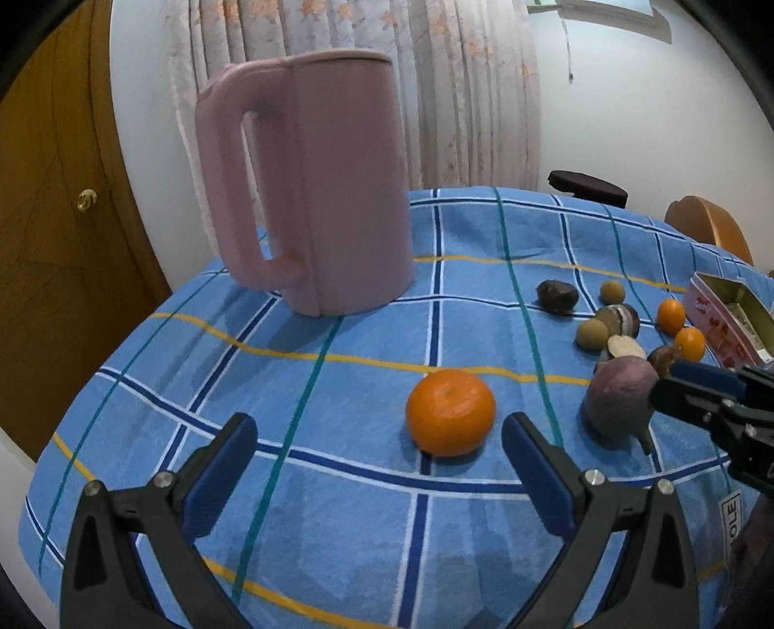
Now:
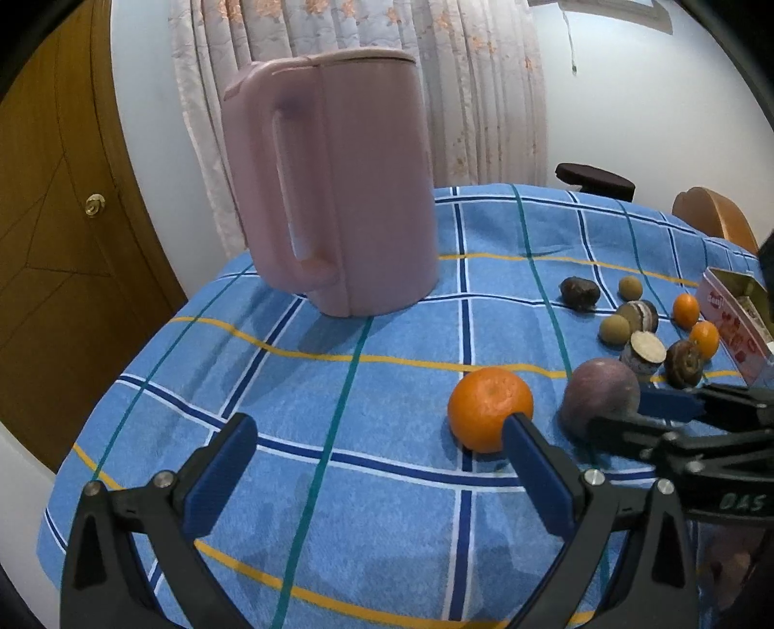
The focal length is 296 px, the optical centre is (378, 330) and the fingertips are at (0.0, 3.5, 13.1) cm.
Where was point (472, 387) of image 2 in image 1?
[429, 389]
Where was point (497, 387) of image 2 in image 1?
[455, 390]
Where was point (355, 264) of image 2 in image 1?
[325, 265]
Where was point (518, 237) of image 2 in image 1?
[497, 240]
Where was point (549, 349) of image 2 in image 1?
[521, 352]
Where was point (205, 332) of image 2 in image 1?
[180, 328]
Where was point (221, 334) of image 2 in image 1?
[194, 330]
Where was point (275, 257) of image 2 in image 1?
[240, 257]
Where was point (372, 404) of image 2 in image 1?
[333, 403]
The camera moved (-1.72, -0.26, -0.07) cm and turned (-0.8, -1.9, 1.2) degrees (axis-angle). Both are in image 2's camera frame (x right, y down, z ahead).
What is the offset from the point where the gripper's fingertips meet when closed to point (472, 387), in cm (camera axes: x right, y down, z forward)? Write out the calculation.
Same point in image 1: (429, 389)
Lens distortion: too large to triangulate
Depth ≈ 14.5 cm
Right of the camera ≈ 4.9 cm
Down from the camera ≈ 2.9 cm
Offset = (right, down, depth) - fingertips = (4.9, 2.9, 14.5) - (0.0, 3.5, 13.1) = (4.9, -0.6, 1.4) cm
Would the fingertips close on that exact spot? maybe
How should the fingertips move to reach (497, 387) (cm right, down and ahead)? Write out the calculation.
Same point in image 1: (455, 390)
Lens distortion: too large to triangulate
Depth ≈ 14.1 cm
Right of the camera ≈ 6.1 cm
Down from the camera ≈ 2.9 cm
Offset = (right, down, depth) - fingertips = (6.1, 2.9, 14.1) - (0.0, 3.5, 13.1) = (6.1, -0.6, 1.0) cm
Would the fingertips close on that exact spot? no
